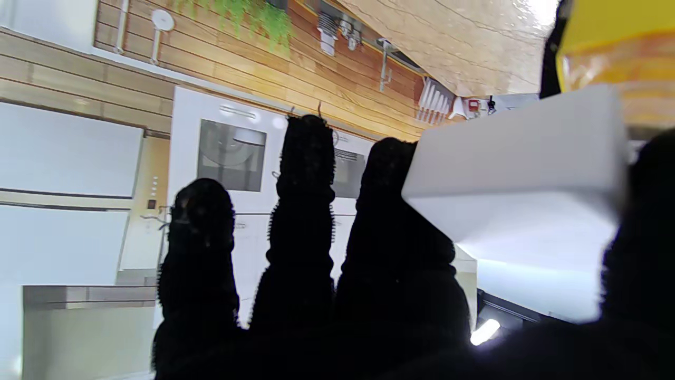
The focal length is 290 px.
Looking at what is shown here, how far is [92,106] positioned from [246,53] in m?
0.266

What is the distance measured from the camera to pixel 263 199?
59.2 cm

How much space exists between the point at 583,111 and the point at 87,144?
20.36 inches

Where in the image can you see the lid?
(517, 185)

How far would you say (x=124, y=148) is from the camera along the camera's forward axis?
42.2 centimetres

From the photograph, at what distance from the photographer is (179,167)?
47.5 centimetres

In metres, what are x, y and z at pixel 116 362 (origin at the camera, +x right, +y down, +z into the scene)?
(-0.350, 0.275, 0.451)

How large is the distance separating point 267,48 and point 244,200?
0.999 feet

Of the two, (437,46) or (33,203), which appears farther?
(437,46)

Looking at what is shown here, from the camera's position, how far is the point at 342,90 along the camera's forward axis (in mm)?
724

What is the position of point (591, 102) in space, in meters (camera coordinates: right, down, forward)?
(0.058, -0.020, 0.065)

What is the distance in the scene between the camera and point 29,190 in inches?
14.12

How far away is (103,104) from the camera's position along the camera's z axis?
40.5 cm

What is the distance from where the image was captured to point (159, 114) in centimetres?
45.6

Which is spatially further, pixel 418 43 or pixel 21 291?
pixel 418 43

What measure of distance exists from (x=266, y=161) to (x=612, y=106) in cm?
56.7

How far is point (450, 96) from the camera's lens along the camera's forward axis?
100.0 cm

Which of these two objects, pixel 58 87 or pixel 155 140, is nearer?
pixel 58 87
